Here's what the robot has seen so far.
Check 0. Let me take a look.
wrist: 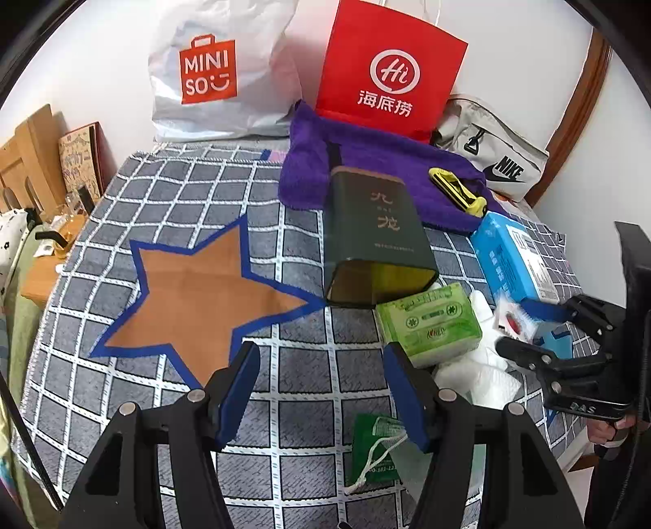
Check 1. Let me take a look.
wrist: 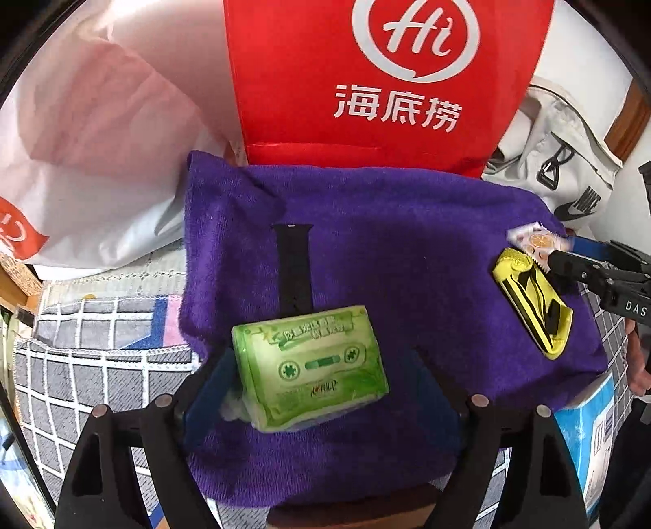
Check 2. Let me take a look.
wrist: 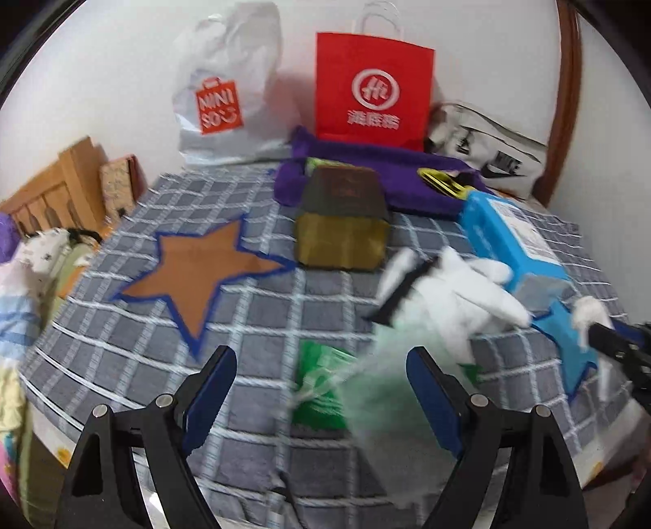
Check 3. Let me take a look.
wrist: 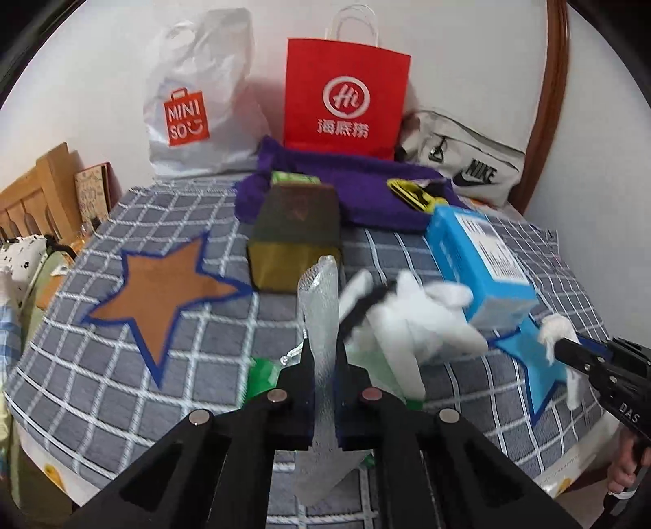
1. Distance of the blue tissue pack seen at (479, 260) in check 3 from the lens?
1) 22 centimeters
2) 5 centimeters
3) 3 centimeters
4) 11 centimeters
1
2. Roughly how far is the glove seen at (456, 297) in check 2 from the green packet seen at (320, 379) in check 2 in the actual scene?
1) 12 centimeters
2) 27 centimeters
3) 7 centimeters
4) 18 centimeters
1
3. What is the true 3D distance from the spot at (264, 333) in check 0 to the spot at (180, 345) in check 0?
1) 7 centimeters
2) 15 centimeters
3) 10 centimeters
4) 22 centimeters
1
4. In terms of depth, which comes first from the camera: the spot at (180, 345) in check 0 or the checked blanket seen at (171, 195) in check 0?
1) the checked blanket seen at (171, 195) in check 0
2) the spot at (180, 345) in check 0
2
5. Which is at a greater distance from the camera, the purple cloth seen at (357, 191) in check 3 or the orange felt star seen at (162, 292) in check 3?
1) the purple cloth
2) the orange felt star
1
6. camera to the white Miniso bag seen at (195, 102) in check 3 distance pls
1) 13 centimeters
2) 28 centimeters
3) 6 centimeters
2
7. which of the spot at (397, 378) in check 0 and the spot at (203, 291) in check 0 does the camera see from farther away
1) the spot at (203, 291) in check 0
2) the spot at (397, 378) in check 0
1
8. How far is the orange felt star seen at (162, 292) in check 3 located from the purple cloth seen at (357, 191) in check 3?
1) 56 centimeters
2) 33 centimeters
2
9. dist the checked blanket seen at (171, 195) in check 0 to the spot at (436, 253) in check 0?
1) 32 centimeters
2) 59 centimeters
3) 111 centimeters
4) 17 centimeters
1
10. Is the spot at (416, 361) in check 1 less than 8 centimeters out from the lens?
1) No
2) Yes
1
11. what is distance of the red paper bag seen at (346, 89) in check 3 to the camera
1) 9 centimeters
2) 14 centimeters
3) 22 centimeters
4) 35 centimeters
4
